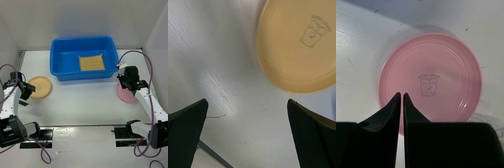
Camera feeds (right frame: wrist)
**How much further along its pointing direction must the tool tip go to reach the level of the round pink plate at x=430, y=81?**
103mm

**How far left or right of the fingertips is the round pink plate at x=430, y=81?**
Right: 48mm

